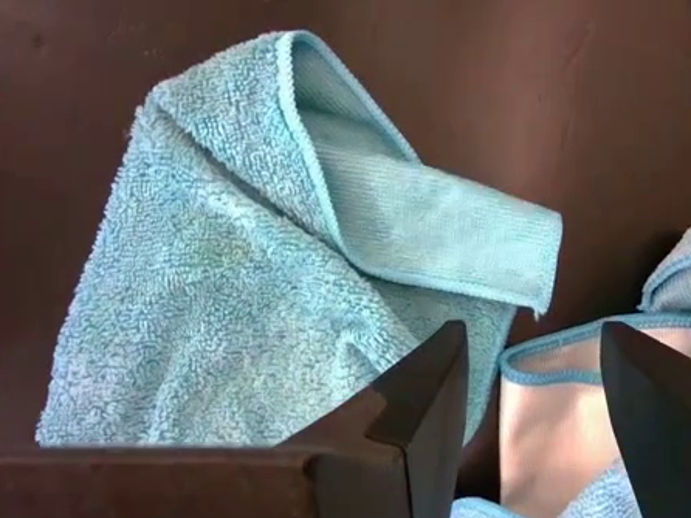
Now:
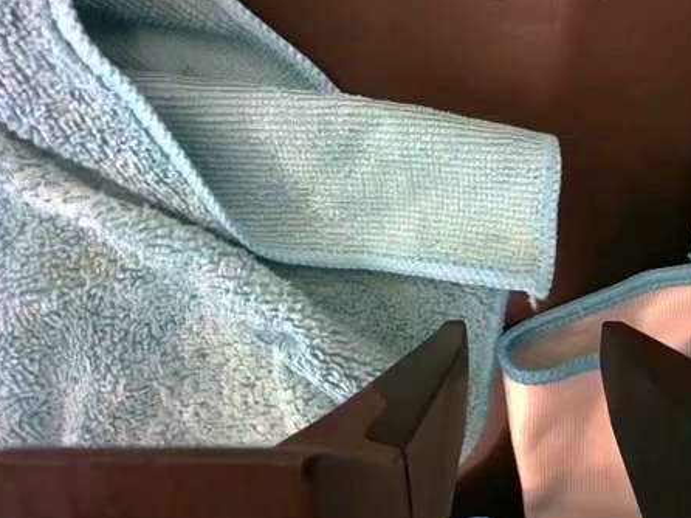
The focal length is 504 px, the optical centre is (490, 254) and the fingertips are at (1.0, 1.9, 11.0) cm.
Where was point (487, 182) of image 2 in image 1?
[513, 235]
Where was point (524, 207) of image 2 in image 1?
[536, 253]
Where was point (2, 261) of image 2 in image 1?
[172, 241]
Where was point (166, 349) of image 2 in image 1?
[257, 327]
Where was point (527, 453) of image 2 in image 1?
[511, 447]
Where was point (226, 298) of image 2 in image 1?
[324, 288]
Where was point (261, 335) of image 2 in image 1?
[335, 322]
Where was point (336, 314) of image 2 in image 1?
[395, 313]
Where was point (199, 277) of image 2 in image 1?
[309, 270]
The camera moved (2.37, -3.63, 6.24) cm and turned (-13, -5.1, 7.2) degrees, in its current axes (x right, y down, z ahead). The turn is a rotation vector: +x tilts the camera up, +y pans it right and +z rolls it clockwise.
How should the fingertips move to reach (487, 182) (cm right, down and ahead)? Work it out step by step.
Same point in image 1: (513, 235)
Lens distortion: small
Without the rotation = (513, 235) rotated by (13, 5.1, -7.2) degrees = (550, 111)
Shift in y = 111 - 182 = -71 px
Pixels from centre = 111 - 254 = -143 px
Depth = (focal length × move down - pixels from centre × move ahead) / shift = (504 × (-3.63) - (-143) × 6.24) / (-71) = (-1829.52 - (-892.32)) / (-71) = -937.2 / (-71) = 13.2 cm
Right of the camera = (x - centre x) × depth / focal length = (487 - 490) × 13.2 / 504 = -0.1 cm
Down from the camera = (y - centre y) × depth / focal length = (182 - 254) × 13.2 / 504 = -1.9 cm
Offset = (right, down, depth) - fingertips = (-0.1, -1.9, 13.2) - (1.0, 1.9, 11.0) = (-1.1, -3.8, 2.2) cm
If I closed now, would that point be between the fingertips? no
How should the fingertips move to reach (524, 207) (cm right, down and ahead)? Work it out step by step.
Same point in image 1: (536, 253)
Lens distortion: small
Without the rotation = (536, 253) rotated by (13, 5.1, -7.2) degrees = (576, 127)
Shift in y = 127 - 207 = -80 px
Pixels from centre = 127 - 254 = -127 px
Depth = (focal length × move down - pixels from centre × move ahead) / shift = (504 × (-3.63) - (-127) × 6.24) / (-80) = (-1829.52 - (-792.48)) / (-80) = -1037.04 / (-80) = 13.0 cm
Right of the camera = (x - centre x) × depth / focal length = (524 - 490) × 13.0 / 504 = 0.9 cm
Down from the camera = (y - centre y) × depth / focal length = (207 - 254) × 13.0 / 504 = -1.2 cm
Offset = (right, down, depth) - fingertips = (0.9, -1.2, 13.0) - (1.0, 1.9, 11.0) = (-0.1, -3.1, 2.0) cm
If I closed now, would that point be between the fingertips? no
